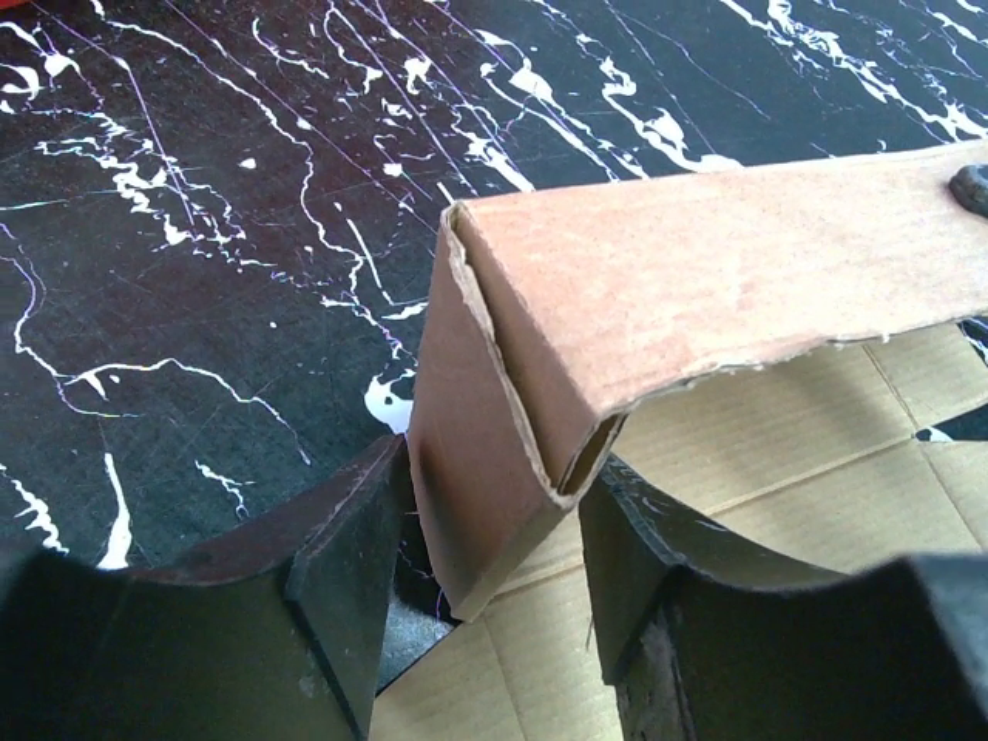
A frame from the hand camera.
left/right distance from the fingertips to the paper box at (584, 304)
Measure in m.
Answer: right: 0.014 metres
